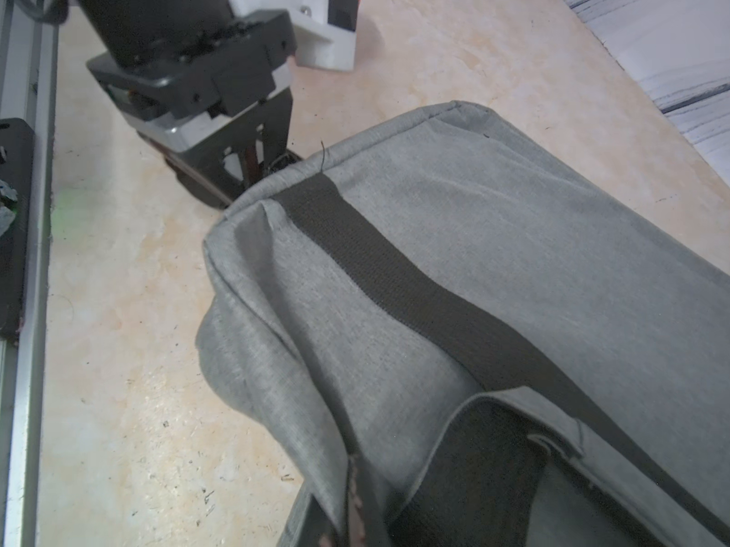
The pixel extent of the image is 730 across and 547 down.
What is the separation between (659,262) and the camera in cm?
26.6

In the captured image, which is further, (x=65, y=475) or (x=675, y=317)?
(x=675, y=317)

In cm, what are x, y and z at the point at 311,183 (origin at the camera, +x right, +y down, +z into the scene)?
(-3.2, -5.0, 18.2)

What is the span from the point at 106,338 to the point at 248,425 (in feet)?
0.39

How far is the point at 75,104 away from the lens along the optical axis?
0.924ft

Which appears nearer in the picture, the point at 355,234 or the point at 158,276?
the point at 355,234

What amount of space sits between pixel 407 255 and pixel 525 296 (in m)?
0.08

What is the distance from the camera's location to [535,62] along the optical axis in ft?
1.39

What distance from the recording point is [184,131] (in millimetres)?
136

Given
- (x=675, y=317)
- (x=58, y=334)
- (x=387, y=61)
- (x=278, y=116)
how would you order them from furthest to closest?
1. (x=387, y=61)
2. (x=675, y=317)
3. (x=58, y=334)
4. (x=278, y=116)

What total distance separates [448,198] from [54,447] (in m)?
0.29

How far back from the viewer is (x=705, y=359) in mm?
218

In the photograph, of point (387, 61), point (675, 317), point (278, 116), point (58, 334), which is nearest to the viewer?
point (278, 116)

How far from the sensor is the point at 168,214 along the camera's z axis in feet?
0.81

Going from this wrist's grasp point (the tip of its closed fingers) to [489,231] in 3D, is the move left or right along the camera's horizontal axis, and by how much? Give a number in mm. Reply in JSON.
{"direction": "right", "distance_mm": 88}

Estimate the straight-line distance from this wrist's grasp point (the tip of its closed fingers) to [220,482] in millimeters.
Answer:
145

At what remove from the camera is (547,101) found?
1.290 ft

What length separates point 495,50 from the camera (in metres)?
0.42

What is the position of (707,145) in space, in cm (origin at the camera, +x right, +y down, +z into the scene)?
(41.2, -14.4, 40.6)

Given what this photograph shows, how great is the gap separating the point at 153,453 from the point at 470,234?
24.3cm

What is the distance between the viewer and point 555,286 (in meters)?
0.21

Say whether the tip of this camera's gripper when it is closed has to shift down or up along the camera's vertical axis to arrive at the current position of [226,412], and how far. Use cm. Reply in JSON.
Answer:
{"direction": "down", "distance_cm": 3.5}

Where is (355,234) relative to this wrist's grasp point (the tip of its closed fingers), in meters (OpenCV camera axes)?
(0.000, -0.074, 0.075)

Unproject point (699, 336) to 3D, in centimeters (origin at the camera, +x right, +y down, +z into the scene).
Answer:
(23.4, 4.1, 23.1)

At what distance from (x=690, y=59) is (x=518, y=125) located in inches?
9.40

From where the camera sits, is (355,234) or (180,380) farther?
(180,380)

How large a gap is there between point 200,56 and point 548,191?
10.19 inches
